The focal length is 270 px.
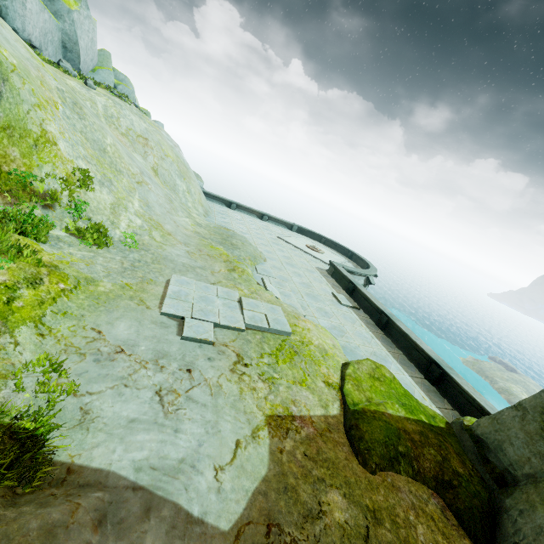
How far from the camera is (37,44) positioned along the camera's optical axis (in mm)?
16875

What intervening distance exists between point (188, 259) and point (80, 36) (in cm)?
2065

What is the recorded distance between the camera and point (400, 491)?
17.2 ft

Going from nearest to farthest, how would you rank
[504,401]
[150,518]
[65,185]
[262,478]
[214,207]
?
[150,518] < [262,478] < [65,185] < [214,207] < [504,401]

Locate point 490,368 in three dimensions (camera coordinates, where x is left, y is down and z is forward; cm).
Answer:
(-3553, 1566, 4416)

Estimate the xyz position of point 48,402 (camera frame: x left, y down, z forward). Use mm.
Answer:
(3544, 2072, 4320)

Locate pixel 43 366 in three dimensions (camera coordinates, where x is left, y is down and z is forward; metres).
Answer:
(3.83, 1.59, 4.57)

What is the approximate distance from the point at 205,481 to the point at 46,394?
2891mm

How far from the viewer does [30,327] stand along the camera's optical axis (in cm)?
519

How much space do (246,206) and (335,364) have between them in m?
23.4

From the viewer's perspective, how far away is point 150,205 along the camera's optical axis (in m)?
13.5

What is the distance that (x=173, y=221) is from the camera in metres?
14.3

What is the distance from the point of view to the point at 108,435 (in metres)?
4.18

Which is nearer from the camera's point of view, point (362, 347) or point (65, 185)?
point (65, 185)

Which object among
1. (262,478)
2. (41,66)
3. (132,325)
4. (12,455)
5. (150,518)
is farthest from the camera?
(41,66)

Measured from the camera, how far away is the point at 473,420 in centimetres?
764

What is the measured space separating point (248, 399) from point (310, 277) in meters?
12.6

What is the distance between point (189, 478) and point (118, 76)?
31973mm

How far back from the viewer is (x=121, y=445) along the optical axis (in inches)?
161

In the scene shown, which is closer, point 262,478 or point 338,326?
point 262,478

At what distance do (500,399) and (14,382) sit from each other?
52.2m

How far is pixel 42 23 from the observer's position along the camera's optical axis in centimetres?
1678
